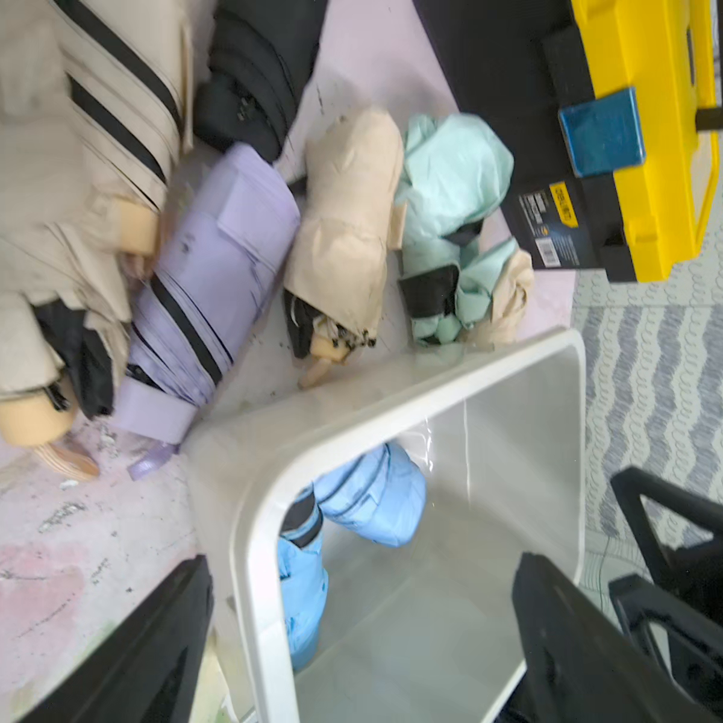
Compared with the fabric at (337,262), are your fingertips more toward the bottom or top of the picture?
bottom
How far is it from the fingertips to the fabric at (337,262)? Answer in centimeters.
~19.5 cm
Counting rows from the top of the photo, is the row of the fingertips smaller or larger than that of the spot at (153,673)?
smaller
